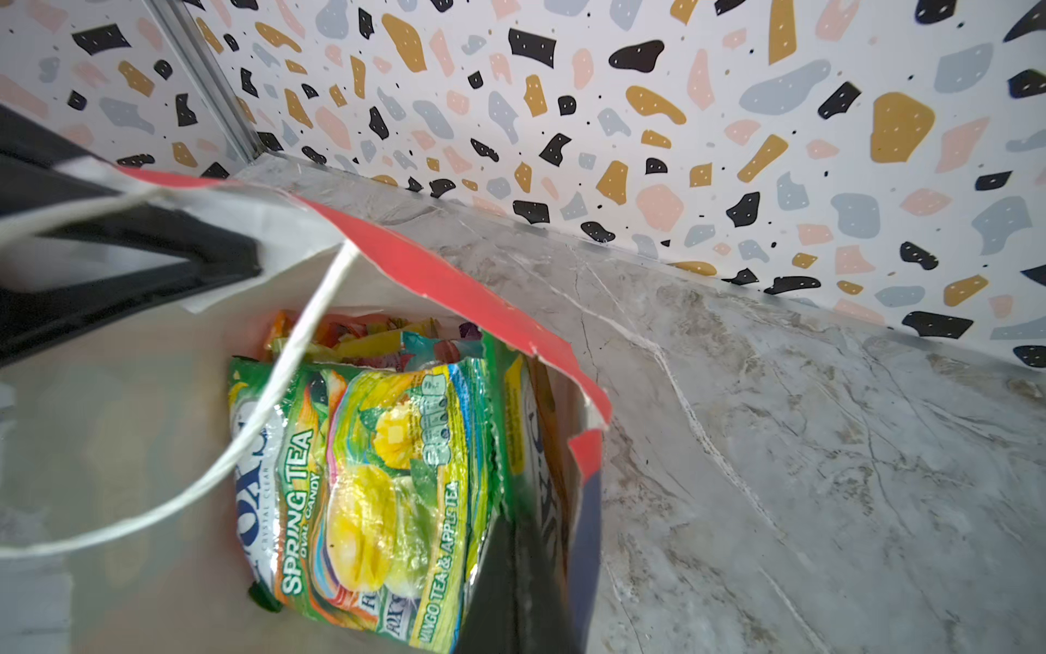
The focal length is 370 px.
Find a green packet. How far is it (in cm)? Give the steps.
Position in the image: (365, 475)
Opposite edges: (330, 622), (394, 372)
Span in the image = √((394 − 330)² + (622 − 372)²) = 258 px
Actual span ≈ 10.6 cm
Distance = focal length × actual span ÷ span in the image = 370 × 10.6 ÷ 258 = 15.2 cm
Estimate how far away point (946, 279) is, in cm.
38.3
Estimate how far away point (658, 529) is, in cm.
30.7
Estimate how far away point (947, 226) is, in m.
0.35
